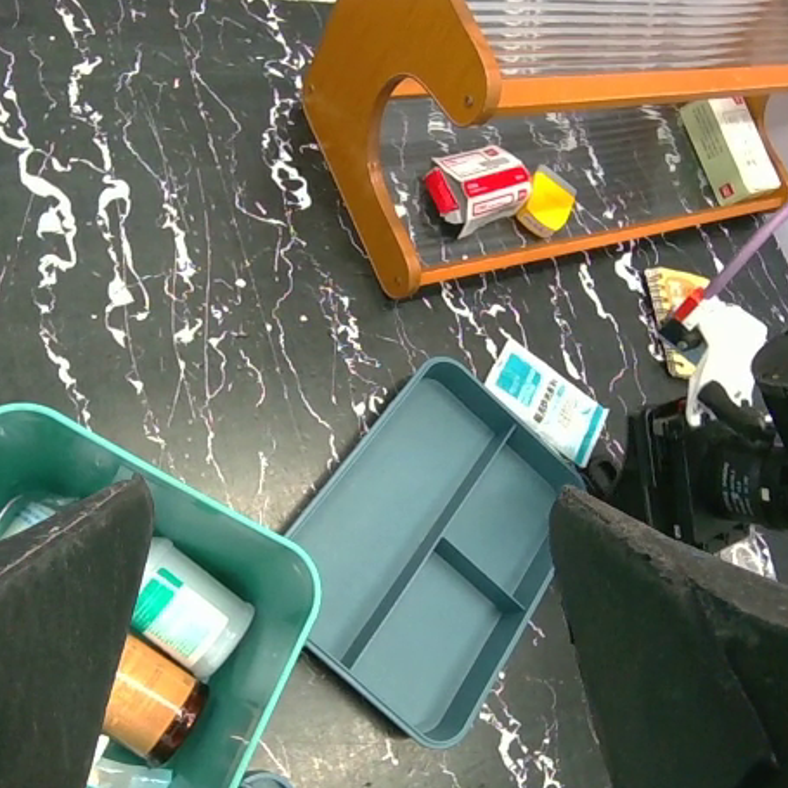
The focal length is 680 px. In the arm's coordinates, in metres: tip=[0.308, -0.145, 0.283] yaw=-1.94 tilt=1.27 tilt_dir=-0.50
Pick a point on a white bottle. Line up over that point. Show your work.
White bottle: pixel (187, 613)
Where the gripper would land: (178, 601)
Gap right in the image: about 0.005 m
Gap up in the image: about -0.005 m
Image right, in the arm's axes = (cos(yaw), sin(yaw)) = (cos(-1.94), sin(-1.94)) = (-0.361, -0.933)
Image up, in the arm's axes = (-sin(yaw), cos(yaw)) = (0.933, -0.361)
Move = gap right * image right + gap up * image up = 0.005 * (-0.361, -0.933) + (-0.005) * (0.933, -0.361) = (-0.006, -0.003) m
Target = tip + move = (0.308, -0.145) + (-0.006, -0.003) = (0.302, -0.148) m
Length of the move = sqrt((-0.006)^2 + (-0.003)^2) = 0.007 m
Lined up before moving (within 0.02 m)? 0.007 < 0.02, so yes
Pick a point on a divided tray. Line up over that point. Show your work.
Divided tray: pixel (423, 536)
Where the gripper would land: (178, 601)
Gap right in the image: about 0.162 m
Gap up in the image: about 0.055 m
Image right, in the arm's axes = (cos(yaw), sin(yaw)) = (cos(-1.94), sin(-1.94)) = (-0.361, -0.933)
Image up, in the arm's axes = (-sin(yaw), cos(yaw)) = (0.933, -0.361)
Move = gap right * image right + gap up * image up = 0.162 * (-0.361, -0.933) + 0.055 * (0.933, -0.361) = (-0.007, -0.171) m
Target = tip + move = (0.308, -0.145) + (-0.007, -0.171) = (0.301, -0.316) m
Length of the move = sqrt((-0.007)^2 + (-0.171)^2) = 0.171 m
Lined up before moving (within 0.02 m)? 0.171 >= 0.02, so no
